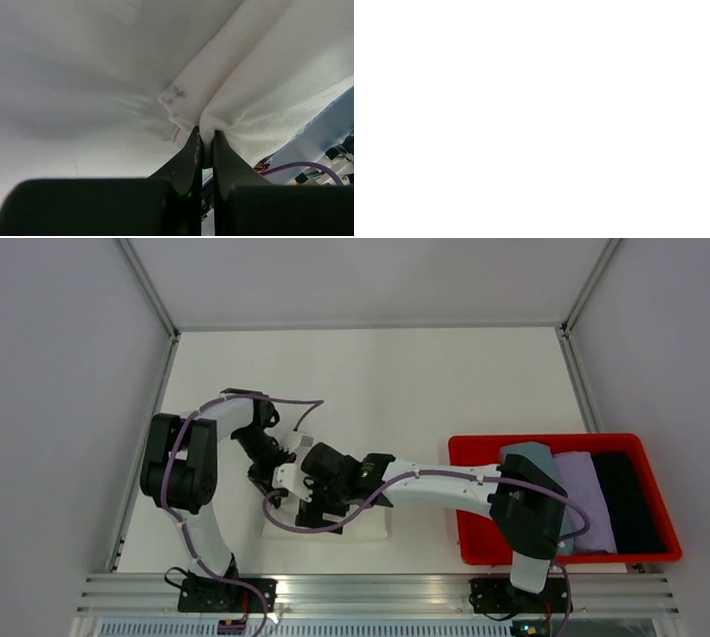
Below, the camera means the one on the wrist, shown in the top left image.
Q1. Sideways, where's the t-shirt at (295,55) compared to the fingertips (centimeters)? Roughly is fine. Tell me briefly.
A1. The off-center distance of the t-shirt at (295,55) from the gripper centerline is 4 centimeters right.

